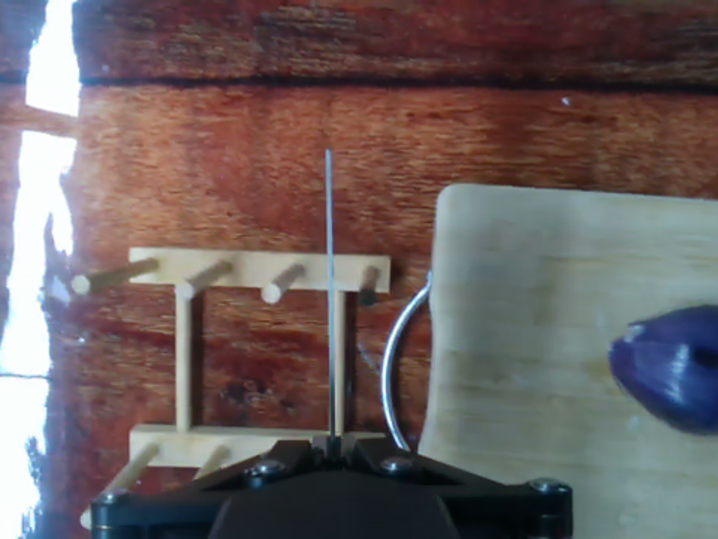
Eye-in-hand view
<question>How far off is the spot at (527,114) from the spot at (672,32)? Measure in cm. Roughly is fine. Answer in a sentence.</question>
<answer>The distance separating the spot at (672,32) and the spot at (527,114) is roughly 9 cm.</answer>
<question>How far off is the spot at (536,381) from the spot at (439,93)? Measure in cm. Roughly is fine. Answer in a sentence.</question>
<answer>The distance separating the spot at (439,93) and the spot at (536,381) is roughly 18 cm.</answer>
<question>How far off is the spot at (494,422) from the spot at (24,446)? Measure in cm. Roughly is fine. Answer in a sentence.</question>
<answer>The distance separating the spot at (24,446) and the spot at (494,422) is roughly 29 cm.</answer>
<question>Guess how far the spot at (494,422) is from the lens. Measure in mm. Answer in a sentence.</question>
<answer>Relative to the camera, the spot at (494,422) sits at a depth of 402 mm.</answer>
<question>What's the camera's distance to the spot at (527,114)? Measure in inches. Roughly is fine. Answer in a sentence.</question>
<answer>From the viewpoint of this photo, the spot at (527,114) is 16 in away.</answer>
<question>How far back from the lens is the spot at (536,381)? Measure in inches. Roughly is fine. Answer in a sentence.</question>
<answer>Relative to the camera, the spot at (536,381) sits at a depth of 16 in.</answer>
